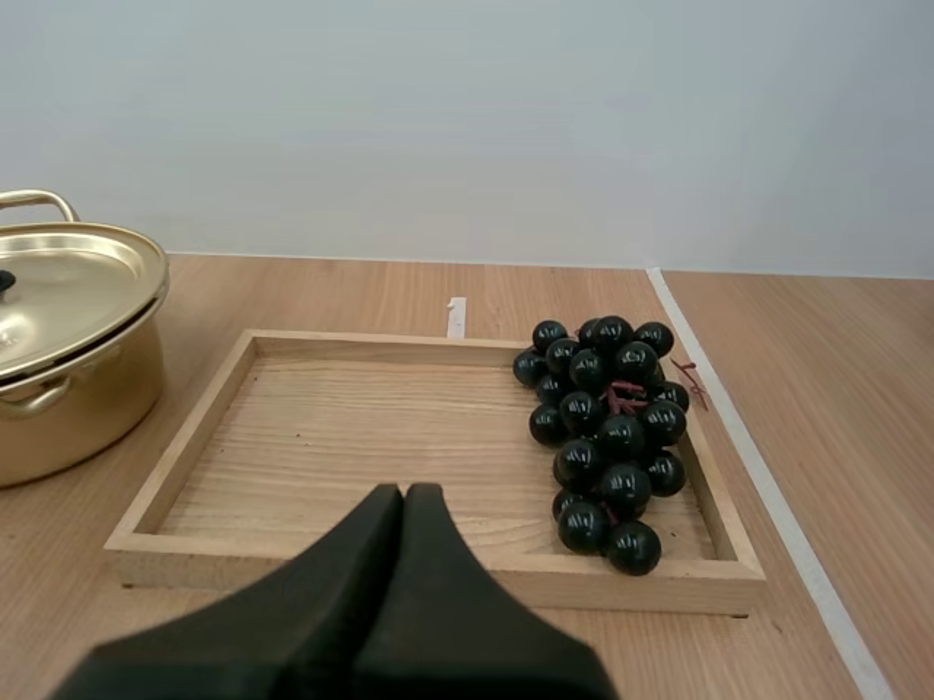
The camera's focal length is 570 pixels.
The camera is 0.220 m above the table.
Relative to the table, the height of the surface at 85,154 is 0.082 m.
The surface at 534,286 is 0.000 m above the table.
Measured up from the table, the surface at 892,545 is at 0.000 m.
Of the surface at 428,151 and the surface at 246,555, the surface at 428,151 is higher.
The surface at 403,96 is 0.131 m above the table.
